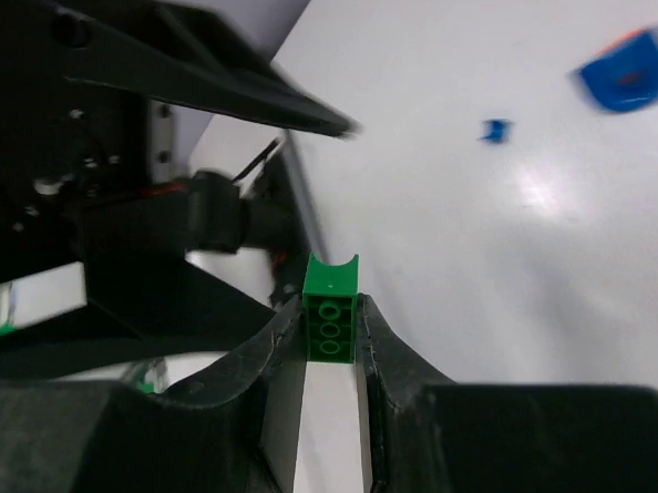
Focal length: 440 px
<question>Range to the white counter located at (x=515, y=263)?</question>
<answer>around 31.5 cm</answer>
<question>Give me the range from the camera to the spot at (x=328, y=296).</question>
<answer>around 12.6 cm</answer>
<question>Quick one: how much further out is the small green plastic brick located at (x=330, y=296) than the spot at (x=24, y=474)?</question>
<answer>around 9.5 cm</answer>
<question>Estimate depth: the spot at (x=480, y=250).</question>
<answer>around 33.9 cm</answer>
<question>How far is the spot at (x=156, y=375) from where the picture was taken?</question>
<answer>around 86.5 cm</answer>
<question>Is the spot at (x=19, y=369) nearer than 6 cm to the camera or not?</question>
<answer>no</answer>
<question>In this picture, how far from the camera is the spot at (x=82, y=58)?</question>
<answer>around 11.4 cm</answer>
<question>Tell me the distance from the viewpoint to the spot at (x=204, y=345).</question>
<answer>around 16.6 cm</answer>
